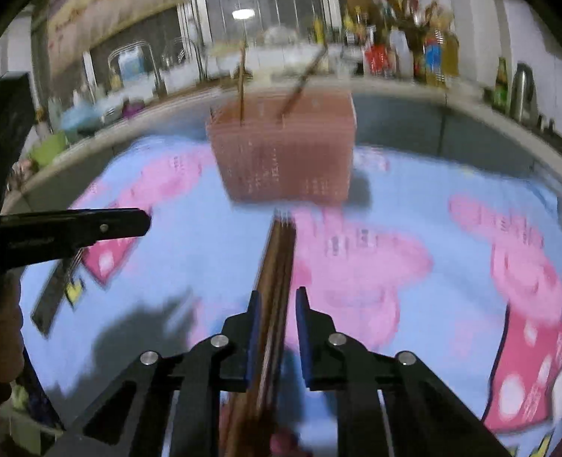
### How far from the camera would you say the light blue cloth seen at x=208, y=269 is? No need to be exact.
The light blue cloth seen at x=208, y=269 lies at roughly 22 centimetres from the camera.

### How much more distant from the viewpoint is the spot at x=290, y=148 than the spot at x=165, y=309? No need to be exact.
In this image, the spot at x=290, y=148 is behind the spot at x=165, y=309 by roughly 4 centimetres.

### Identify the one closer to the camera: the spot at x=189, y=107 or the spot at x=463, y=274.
The spot at x=189, y=107 and the spot at x=463, y=274 differ in depth, and the closer of them is the spot at x=463, y=274.

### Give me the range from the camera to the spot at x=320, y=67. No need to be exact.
The spot at x=320, y=67 appears at a camera distance of 82 centimetres.

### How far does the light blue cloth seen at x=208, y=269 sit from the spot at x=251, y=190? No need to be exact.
The spot at x=251, y=190 and the light blue cloth seen at x=208, y=269 sit about 11 centimetres from each other.

